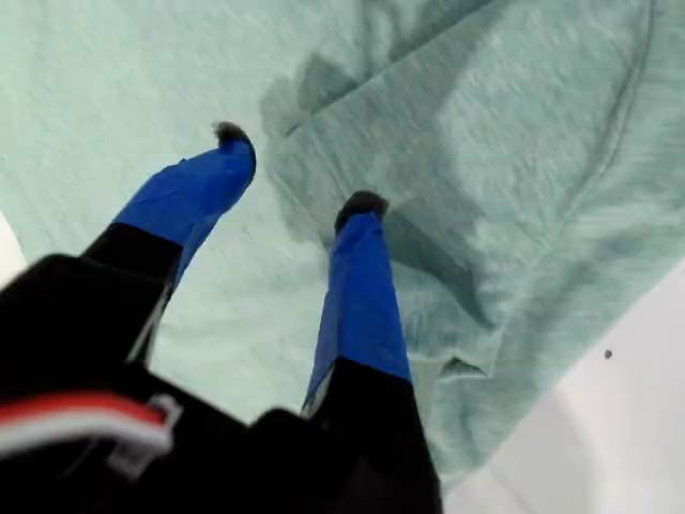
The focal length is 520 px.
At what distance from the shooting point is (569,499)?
0.243 meters
